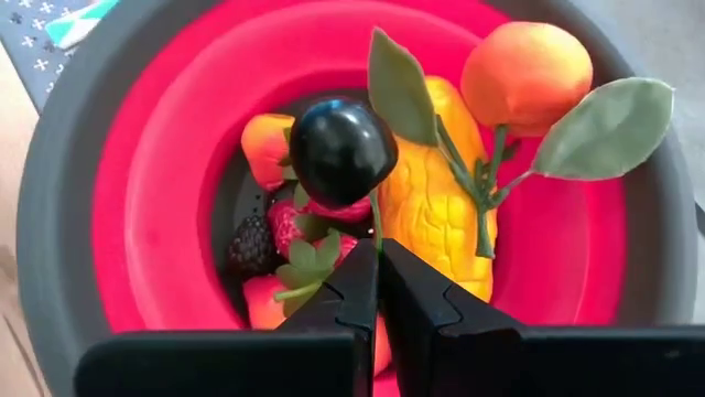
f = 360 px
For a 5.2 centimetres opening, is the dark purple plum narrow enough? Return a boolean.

true

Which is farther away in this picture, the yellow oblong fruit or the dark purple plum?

the yellow oblong fruit

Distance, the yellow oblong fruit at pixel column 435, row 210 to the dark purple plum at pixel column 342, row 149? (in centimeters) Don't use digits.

six centimetres

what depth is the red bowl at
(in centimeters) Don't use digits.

fourteen centimetres

